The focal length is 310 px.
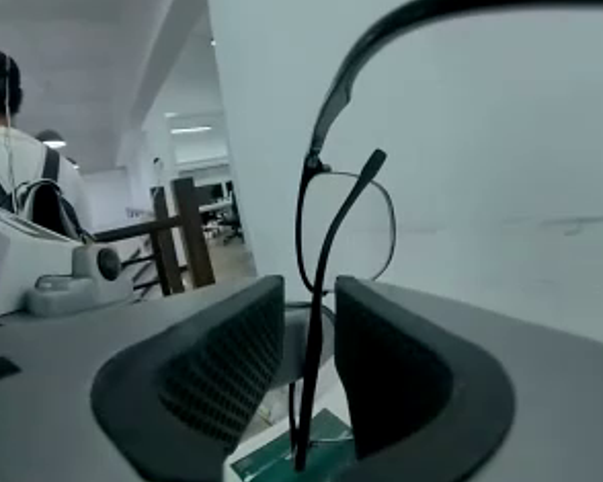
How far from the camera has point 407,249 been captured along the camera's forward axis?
2.180ft

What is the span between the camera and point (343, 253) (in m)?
0.837

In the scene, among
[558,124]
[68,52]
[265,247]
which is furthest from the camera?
[68,52]

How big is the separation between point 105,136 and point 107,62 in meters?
1.406

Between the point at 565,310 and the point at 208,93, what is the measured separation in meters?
4.843

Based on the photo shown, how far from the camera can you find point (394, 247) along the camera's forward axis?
692 millimetres

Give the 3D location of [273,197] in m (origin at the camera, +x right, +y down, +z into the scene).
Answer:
(-0.094, -0.142, 1.058)

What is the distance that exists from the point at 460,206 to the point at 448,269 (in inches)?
5.24

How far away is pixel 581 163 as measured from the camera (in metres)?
0.352

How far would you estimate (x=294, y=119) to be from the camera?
862mm

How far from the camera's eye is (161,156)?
13.866ft

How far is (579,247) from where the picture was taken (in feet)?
1.287

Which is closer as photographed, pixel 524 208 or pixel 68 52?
pixel 524 208

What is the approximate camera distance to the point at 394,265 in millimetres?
707

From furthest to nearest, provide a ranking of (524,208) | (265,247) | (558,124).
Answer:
(265,247)
(524,208)
(558,124)

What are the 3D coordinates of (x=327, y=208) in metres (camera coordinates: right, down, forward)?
(0.069, -0.086, 0.844)

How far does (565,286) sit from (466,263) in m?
0.177

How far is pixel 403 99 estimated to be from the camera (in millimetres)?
558

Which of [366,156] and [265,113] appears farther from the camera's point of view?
[265,113]

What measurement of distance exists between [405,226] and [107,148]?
5.785 m

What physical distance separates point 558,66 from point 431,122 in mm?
244

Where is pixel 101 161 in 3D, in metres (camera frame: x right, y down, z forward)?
(-3.561, -1.183, 4.886)

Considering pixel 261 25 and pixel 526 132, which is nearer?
pixel 526 132
